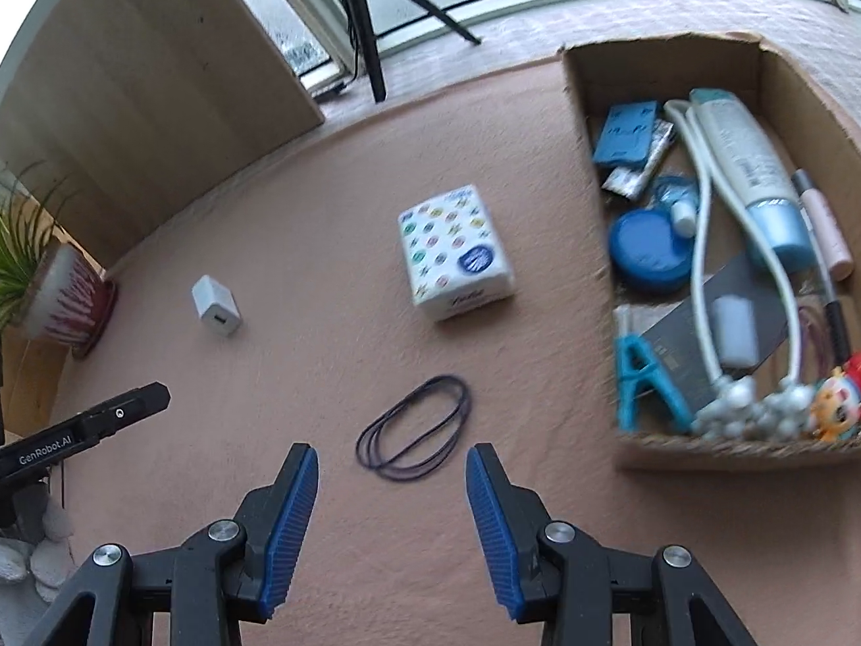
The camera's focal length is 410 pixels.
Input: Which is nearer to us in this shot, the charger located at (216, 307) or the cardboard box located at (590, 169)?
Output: The cardboard box.
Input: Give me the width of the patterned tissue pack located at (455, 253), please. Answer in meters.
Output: 0.055m.
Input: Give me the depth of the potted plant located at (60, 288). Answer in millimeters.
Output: 420mm.
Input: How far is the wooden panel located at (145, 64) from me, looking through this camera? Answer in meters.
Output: 0.345m.
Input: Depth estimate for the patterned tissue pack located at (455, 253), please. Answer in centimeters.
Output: 21.1cm.
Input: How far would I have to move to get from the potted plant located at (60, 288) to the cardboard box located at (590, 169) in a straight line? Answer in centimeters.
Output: 60.7cm.
